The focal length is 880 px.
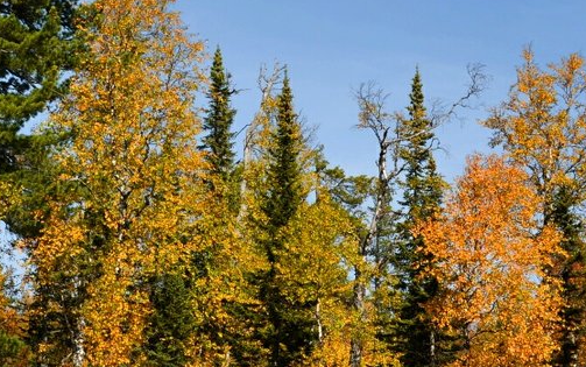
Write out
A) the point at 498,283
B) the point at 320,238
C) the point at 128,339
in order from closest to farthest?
the point at 128,339
the point at 498,283
the point at 320,238

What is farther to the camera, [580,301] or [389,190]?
[580,301]

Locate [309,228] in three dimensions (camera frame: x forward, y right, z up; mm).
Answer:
(30148, 496, -1525)

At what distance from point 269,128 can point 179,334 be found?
12579 millimetres

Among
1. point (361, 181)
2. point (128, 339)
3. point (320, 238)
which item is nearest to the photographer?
point (128, 339)

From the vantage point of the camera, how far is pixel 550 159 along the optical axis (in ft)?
103

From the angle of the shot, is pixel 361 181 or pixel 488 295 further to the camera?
pixel 361 181

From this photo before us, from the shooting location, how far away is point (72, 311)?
2076 cm

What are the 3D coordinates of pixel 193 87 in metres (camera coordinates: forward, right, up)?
(24.84, -2.82, 2.70)

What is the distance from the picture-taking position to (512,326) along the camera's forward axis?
2411 cm

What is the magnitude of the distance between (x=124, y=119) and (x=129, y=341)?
5.48 meters

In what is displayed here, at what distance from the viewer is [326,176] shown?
46.6 m

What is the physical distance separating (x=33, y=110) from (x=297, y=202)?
1165cm

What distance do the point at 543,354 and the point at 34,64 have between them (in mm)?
15279

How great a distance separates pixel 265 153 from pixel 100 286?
1941cm

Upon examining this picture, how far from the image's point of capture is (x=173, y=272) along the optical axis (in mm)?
24218

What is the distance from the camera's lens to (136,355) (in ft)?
76.7

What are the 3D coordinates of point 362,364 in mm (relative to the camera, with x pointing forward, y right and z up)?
(25259, 1894, -5042)

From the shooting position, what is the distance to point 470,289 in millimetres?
24656

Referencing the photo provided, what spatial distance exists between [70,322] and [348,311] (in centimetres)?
781

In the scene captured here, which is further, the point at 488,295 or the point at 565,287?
the point at 565,287

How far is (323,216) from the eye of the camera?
31009 mm

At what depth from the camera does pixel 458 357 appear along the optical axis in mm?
26745
